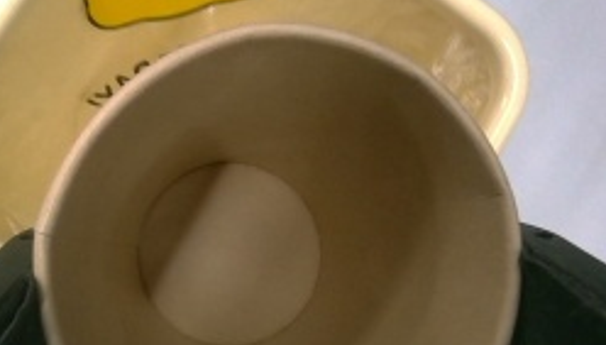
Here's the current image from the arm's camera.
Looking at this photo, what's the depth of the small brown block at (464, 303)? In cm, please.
I don't see any small brown block in this image.
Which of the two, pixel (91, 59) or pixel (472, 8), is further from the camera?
pixel (91, 59)
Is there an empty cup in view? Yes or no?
yes
